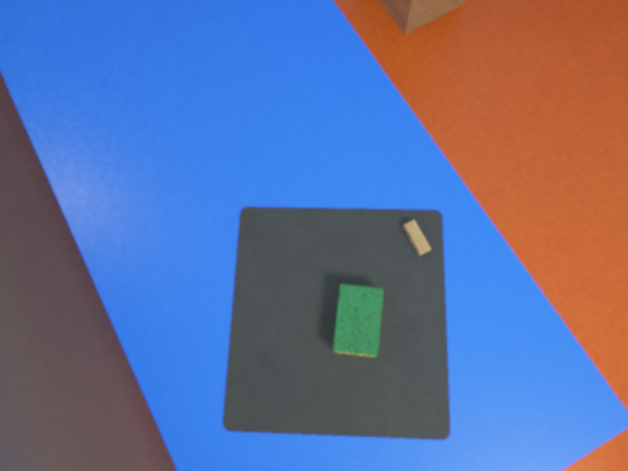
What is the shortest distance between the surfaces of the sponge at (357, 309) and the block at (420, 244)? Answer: 90 mm.
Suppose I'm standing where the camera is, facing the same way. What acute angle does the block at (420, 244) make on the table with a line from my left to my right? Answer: 65°.
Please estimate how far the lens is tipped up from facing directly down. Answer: 19°.
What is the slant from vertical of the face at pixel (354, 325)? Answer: 90°.
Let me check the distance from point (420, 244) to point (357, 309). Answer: 154 mm.
